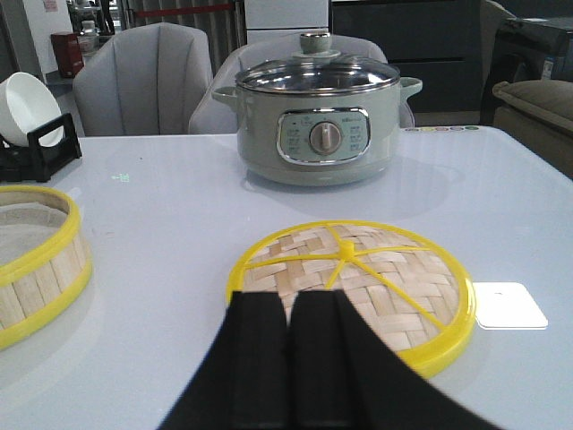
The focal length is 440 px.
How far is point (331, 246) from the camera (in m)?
0.41
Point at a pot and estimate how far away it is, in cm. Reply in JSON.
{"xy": [317, 111], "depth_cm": 54.8}
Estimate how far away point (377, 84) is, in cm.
56.7
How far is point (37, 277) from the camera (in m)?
0.38
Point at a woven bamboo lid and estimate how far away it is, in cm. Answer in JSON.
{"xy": [408, 288], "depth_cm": 36.3}
